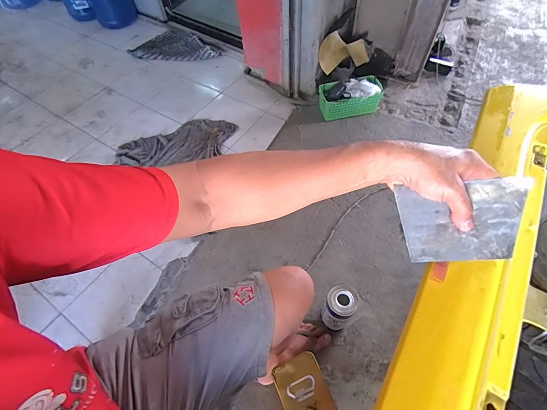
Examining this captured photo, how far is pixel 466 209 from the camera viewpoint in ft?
1.155

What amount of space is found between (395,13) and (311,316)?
165.1 cm

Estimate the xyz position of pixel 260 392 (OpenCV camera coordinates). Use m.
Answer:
(-0.038, 0.545, 0.883)

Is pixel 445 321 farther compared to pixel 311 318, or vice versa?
pixel 311 318

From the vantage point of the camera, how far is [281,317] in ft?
1.700

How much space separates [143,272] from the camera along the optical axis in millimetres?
1103

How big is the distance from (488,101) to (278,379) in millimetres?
718

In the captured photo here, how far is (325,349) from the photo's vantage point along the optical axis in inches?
36.88

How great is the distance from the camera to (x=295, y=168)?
13.65 inches

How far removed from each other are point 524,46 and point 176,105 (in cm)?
234.1

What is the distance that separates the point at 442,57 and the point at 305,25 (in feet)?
3.089

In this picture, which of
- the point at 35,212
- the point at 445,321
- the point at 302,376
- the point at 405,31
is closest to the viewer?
the point at 35,212

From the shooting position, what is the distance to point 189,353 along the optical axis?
0.473m

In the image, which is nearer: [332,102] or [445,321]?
[445,321]

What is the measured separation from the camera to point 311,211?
1215 millimetres

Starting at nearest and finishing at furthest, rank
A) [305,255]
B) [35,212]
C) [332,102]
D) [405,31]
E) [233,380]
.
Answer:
[35,212] < [233,380] < [305,255] < [332,102] < [405,31]

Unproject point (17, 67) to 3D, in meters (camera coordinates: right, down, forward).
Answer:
(-1.758, -0.942, 2.086)

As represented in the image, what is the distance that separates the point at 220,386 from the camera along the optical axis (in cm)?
48.0

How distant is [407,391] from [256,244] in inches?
33.85

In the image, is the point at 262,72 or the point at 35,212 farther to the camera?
the point at 262,72

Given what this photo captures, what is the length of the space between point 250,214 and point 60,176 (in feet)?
0.609

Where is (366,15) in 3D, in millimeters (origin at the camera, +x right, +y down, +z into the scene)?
(519, -1058, 1694)

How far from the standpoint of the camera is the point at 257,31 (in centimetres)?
160.0
